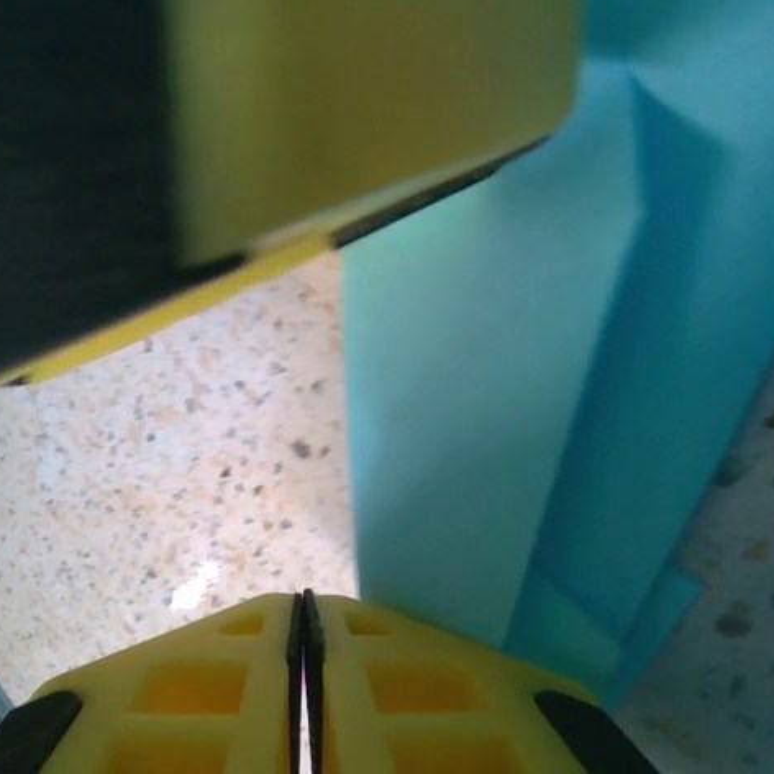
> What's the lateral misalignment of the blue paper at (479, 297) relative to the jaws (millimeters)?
right: 21 mm
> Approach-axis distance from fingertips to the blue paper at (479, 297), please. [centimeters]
0.7 cm
